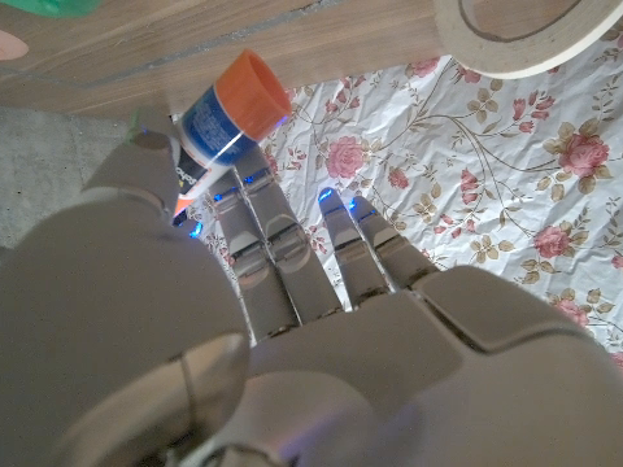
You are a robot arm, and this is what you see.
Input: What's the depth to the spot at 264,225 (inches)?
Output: 4.9
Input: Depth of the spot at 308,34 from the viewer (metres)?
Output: 0.379
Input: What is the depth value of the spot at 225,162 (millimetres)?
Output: 120
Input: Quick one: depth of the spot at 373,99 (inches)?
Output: 22.0
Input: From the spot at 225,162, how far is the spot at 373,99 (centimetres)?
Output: 51.0
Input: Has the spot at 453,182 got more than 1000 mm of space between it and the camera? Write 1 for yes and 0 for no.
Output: 0
